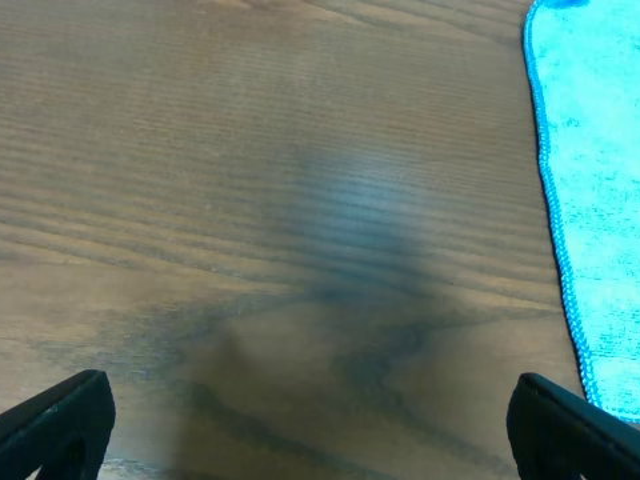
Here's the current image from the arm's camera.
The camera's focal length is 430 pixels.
Input: does the tool need to go right to center on the fuzzy blue top cloth @ (631, 114)
(yes/no)
Output: Yes
Input: Along the approach direction, how far is the fuzzy blue top cloth @ (631, 114) past the fingertips (mm)? Roughly is fine.
Output: 203
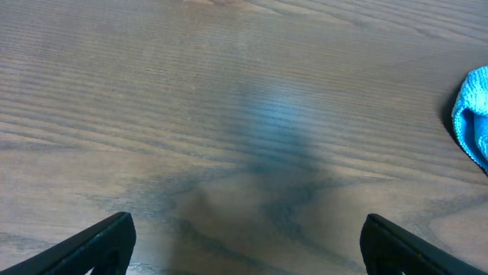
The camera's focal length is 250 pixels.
Input: does the tool need to go right to center on the fuzzy blue top cloth @ (470, 111)
(yes/no)
Output: Yes
Input: Along the approach direction, how far is the fuzzy blue top cloth @ (470, 111) past the fingertips (mm)? Roughly is fine.
Output: 148
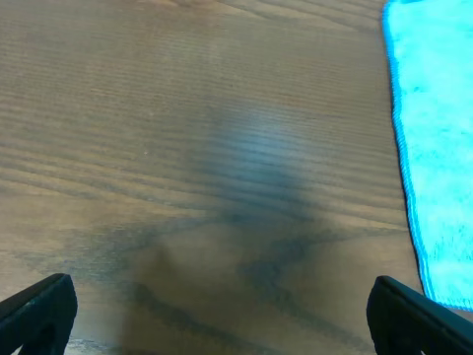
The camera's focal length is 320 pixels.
Input: does the tool need to go right to center on the fuzzy blue top cloth @ (458, 40)
(yes/no)
Output: Yes
Input: Along the approach direction, how far is the fuzzy blue top cloth @ (458, 40) past the fingertips (mm)? Roughly is fine.
Output: 246
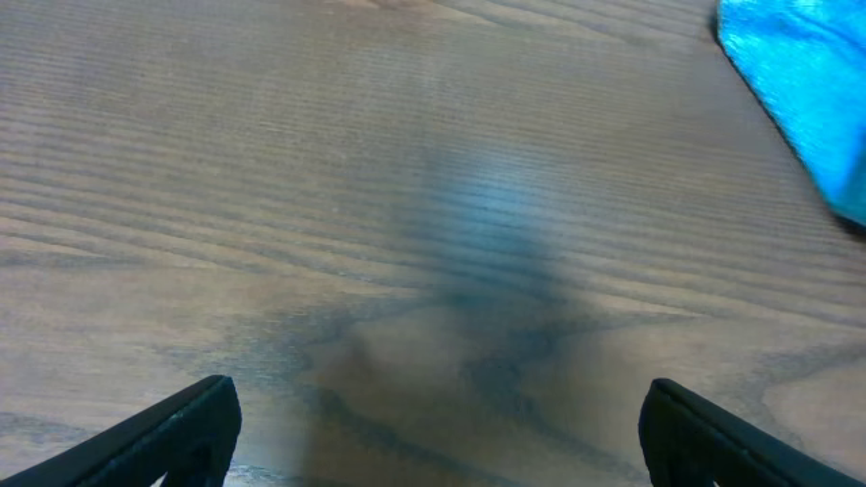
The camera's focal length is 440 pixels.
Input: does the tool need to go right to center on the fuzzy blue top cloth @ (792, 41)
(yes/no)
Output: Yes
Input: Along the approach direction, how far is the fuzzy blue top cloth @ (792, 41) past the fingertips (mm)? Roughly is fine.
Output: 250
